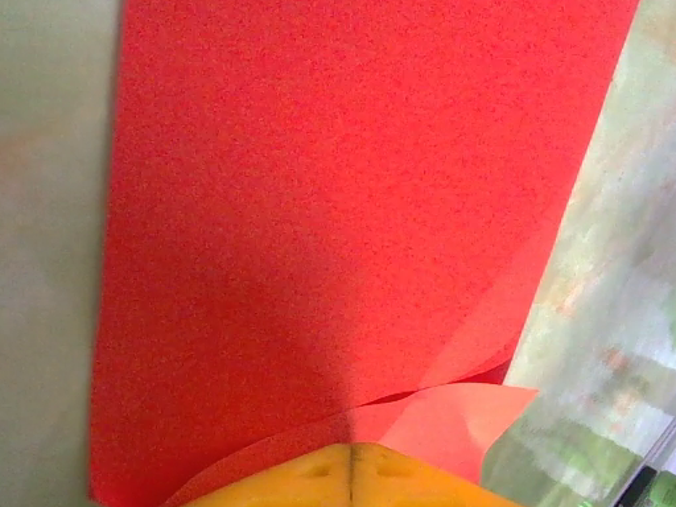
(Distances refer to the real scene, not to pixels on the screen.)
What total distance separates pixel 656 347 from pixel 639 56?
0.702 ft

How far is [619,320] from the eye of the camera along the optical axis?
0.662 feet

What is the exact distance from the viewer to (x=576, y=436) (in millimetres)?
219

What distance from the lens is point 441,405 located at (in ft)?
0.350

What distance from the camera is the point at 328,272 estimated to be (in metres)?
0.071

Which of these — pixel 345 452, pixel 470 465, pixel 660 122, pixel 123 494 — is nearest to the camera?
pixel 123 494

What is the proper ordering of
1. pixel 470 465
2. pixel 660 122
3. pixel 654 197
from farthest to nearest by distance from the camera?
1. pixel 654 197
2. pixel 660 122
3. pixel 470 465

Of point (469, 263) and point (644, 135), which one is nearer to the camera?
point (469, 263)

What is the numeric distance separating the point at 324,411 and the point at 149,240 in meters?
0.043

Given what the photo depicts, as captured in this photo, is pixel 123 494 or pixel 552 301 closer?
pixel 123 494

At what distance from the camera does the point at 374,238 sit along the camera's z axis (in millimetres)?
76

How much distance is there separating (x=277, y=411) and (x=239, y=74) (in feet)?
0.151

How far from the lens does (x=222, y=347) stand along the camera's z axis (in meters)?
0.063

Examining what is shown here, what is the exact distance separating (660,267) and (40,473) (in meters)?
0.242

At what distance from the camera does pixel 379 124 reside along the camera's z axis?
6.9 centimetres

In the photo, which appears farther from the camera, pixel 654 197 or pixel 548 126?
pixel 654 197

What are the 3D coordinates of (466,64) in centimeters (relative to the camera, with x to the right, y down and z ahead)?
(1.9, -2.8, 7.7)

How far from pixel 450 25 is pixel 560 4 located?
3.0 cm

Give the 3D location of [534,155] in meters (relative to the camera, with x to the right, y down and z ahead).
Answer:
(0.037, -0.019, 0.099)

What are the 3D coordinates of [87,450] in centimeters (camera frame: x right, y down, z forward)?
(-2.7, 2.2, 5.6)

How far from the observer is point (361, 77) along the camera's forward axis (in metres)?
0.064

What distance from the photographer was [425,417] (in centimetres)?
10.4

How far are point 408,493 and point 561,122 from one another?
0.249 feet
